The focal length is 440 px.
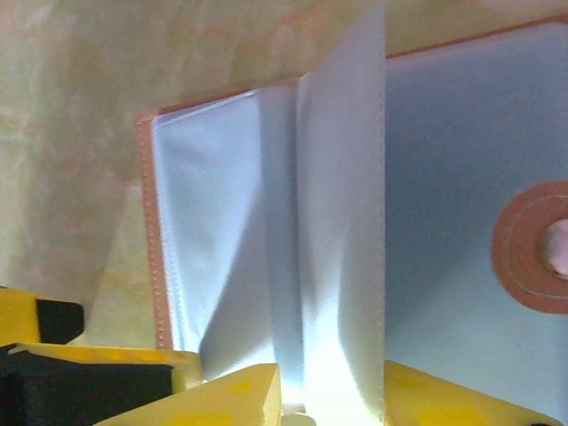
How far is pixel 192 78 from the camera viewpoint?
0.546 ft

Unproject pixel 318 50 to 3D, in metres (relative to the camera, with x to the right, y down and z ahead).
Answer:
(0.010, -0.049, 0.132)

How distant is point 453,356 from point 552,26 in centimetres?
8.0

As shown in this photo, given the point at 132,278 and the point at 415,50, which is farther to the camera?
the point at 132,278

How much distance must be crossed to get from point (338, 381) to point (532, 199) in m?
0.060

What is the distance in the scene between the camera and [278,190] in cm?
13.3

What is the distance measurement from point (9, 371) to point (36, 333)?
122 millimetres

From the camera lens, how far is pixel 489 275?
9.8cm

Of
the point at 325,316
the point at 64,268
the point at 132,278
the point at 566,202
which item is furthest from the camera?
the point at 64,268

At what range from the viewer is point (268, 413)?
7.8 centimetres

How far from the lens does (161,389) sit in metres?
0.120

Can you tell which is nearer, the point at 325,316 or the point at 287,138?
the point at 325,316

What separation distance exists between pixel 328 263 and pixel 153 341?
112mm

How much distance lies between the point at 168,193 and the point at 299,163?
59mm

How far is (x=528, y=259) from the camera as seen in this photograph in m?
0.089

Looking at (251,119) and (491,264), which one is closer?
(491,264)

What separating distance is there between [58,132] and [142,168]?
0.239 ft

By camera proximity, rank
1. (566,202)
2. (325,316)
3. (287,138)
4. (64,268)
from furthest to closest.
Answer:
(64,268) > (287,138) > (325,316) > (566,202)

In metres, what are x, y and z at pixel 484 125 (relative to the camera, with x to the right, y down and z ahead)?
(0.047, -0.020, 0.099)

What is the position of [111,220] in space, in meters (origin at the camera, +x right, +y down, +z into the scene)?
(-0.078, 0.004, 0.203)

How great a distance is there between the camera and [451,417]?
0.225 ft

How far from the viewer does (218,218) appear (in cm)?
14.8

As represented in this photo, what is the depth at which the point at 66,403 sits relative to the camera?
10.0cm
